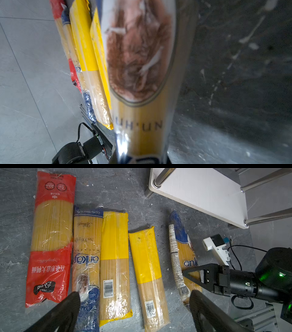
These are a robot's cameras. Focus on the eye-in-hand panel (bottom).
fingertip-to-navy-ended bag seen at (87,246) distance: 8.6 inches
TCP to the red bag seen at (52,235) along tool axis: 6.5 inches
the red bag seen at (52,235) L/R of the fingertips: left
